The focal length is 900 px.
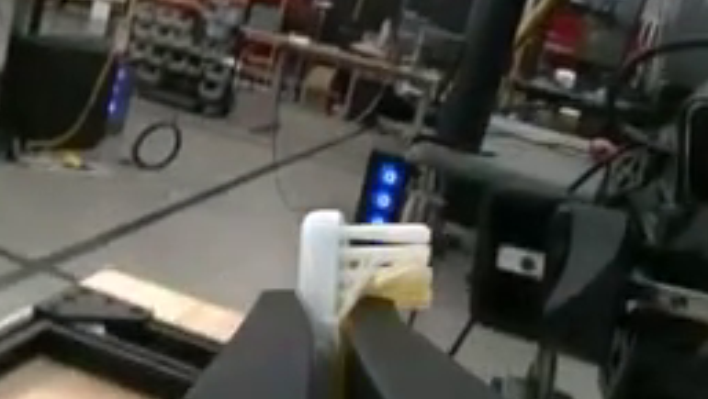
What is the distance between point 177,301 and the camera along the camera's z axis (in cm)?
66.4

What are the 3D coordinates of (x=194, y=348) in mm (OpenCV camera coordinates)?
(-106, 98, 580)

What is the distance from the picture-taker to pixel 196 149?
496.9 cm

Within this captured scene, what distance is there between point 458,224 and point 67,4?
4200mm

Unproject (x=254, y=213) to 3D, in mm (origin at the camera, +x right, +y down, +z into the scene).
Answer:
(-469, 63, 4107)

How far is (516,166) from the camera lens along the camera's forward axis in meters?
0.803

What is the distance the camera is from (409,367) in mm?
87

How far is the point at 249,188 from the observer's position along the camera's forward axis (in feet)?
14.810

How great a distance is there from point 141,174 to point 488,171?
3.653 meters

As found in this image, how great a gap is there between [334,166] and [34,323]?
462.6 cm

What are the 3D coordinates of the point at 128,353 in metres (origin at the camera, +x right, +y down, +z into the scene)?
(-0.140, 0.095, 0.541)

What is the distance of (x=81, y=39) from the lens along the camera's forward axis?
13.438 feet

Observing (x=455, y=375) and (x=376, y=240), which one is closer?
(x=455, y=375)

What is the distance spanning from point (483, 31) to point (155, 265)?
248.5 cm

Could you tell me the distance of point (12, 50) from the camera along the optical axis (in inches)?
151.47

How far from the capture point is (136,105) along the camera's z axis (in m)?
5.385

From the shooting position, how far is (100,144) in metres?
4.467

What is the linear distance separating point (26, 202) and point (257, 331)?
3602 mm

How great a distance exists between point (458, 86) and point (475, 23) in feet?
0.202
